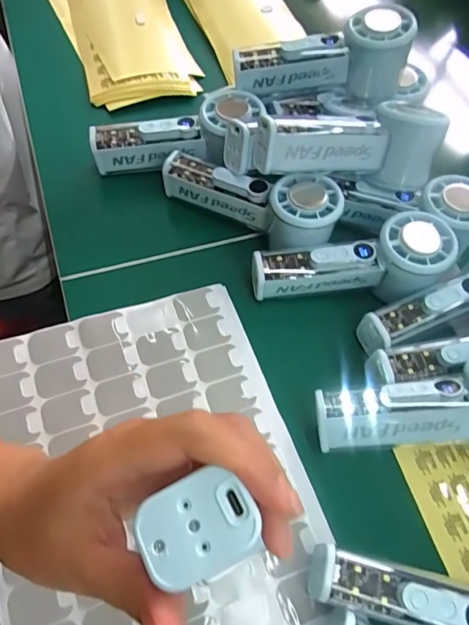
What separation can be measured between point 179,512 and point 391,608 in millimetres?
171

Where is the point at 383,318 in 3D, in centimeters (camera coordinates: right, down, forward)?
(11.2, 0.5, 33.4)

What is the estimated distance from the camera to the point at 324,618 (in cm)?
26.7

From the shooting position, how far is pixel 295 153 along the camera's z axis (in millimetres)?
335

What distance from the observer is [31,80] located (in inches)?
20.09

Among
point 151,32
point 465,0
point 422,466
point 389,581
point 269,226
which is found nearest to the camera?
point 389,581

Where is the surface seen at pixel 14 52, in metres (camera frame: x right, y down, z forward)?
(-0.249, -0.294, 0.503)

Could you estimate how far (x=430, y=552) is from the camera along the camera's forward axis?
11.60 inches

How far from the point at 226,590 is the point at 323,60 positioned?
413 millimetres

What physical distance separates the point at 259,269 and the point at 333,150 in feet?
0.35

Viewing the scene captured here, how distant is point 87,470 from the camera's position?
0.17 meters

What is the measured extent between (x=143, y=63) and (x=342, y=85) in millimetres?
240

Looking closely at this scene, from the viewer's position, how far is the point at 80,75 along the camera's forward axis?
1.616 feet

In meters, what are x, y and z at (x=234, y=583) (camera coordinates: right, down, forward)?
(0.000, 0.167, 0.274)

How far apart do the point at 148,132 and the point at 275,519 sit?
1.100 feet

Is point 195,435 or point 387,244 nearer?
point 195,435

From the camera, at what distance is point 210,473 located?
15.3cm

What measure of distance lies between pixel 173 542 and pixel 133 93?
441 millimetres

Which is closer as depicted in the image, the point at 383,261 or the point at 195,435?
the point at 195,435

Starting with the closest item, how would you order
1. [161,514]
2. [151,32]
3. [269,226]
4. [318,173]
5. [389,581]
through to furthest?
[161,514], [389,581], [318,173], [269,226], [151,32]

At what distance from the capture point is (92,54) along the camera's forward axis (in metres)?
0.49

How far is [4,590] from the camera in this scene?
0.26m

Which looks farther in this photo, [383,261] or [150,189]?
[150,189]
